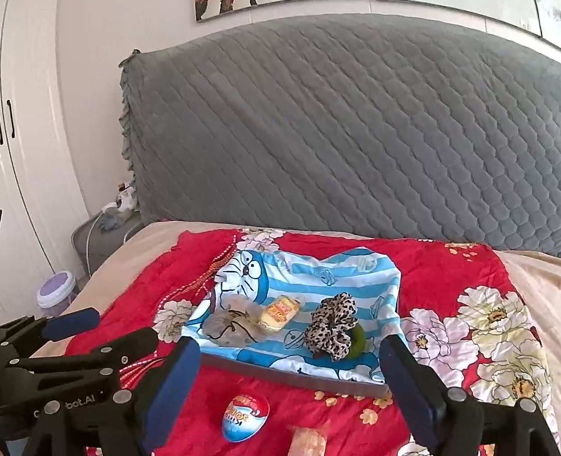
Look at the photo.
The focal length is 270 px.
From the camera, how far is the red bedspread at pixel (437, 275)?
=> 45.1 cm.
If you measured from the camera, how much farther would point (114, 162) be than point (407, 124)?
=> 64.7 cm.
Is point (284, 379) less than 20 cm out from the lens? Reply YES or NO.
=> NO.
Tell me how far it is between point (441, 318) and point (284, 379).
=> 26.5 cm.
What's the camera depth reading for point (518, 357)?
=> 25.0 cm.
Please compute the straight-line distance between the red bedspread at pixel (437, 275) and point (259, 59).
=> 66.0 cm.
